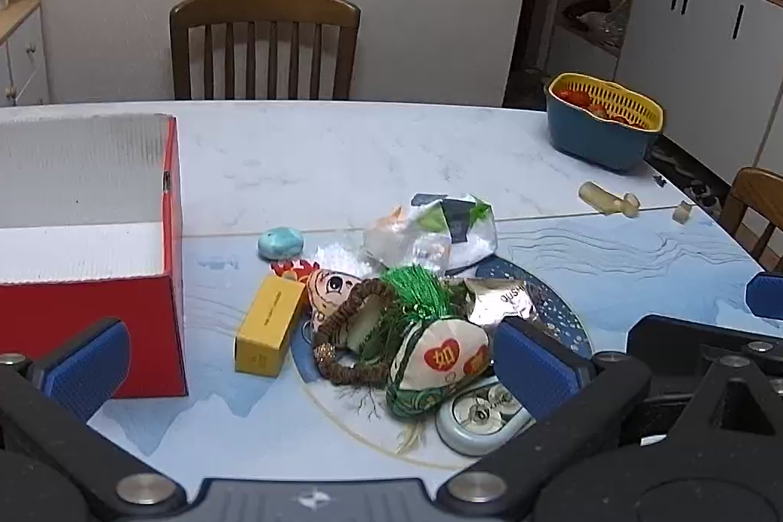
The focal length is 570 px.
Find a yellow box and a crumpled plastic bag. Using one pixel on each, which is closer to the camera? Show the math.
Yellow box: pixel (268, 327), depth: about 37.3 cm
Crumpled plastic bag: pixel (433, 233), depth: about 47.1 cm
Comparison: 37.3 < 47.1
Answer: yellow box
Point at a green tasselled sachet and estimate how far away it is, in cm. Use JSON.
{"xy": [433, 356], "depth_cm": 32.7}
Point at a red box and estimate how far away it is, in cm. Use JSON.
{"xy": [17, 257], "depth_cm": 45.6}
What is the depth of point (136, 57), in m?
1.353
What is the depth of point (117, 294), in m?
0.294
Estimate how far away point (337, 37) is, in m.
1.380
